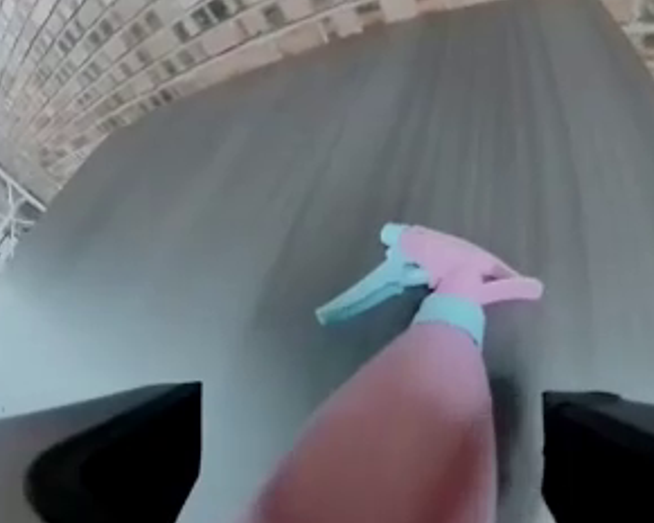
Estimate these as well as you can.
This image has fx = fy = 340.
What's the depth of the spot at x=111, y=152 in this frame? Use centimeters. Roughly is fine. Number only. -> 76
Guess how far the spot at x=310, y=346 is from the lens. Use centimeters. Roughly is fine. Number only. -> 20
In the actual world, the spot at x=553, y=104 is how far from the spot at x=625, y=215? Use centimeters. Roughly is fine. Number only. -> 11
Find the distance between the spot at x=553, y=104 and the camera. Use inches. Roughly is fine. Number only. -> 8
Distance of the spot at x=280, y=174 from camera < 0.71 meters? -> yes
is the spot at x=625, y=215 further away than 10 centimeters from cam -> yes
